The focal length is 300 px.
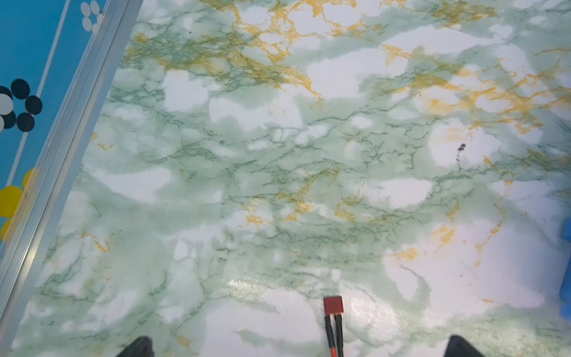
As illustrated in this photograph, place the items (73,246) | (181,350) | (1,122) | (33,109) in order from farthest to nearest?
(33,109)
(1,122)
(73,246)
(181,350)

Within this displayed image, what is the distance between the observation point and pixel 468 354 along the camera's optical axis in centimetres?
7.9

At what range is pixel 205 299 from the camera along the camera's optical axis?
22.9 centimetres

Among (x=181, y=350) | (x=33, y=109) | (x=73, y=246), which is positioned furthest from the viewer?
(x=33, y=109)

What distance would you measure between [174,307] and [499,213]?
26.2 centimetres

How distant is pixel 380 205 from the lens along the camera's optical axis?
23.9cm

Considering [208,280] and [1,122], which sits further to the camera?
[1,122]

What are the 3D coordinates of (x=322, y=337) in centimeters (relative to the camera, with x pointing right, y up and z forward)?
(2.7, -10.8, 21.4)

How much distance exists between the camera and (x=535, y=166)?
0.781 ft

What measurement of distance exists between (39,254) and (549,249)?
404mm

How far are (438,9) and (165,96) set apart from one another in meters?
0.275

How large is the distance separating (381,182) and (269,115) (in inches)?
4.38

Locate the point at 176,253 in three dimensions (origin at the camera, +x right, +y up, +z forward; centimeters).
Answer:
(-8.6, -5.6, 24.0)

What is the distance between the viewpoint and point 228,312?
0.224 meters

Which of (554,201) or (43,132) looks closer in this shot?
(554,201)

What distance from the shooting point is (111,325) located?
22.8 cm

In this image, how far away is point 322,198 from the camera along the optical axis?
244 millimetres

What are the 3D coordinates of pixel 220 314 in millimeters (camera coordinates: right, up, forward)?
(-48, -96, 224)

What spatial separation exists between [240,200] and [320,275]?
8.6 centimetres

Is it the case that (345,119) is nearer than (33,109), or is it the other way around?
(345,119)

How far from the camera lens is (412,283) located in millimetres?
220

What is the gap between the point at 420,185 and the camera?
241mm

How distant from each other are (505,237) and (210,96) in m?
0.270
